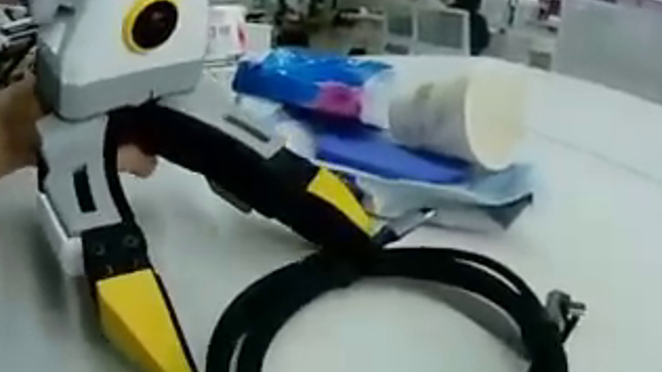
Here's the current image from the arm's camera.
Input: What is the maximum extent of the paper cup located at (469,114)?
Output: Looks like 0.089 m.
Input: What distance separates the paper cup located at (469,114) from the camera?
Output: I'd say 0.273 m.
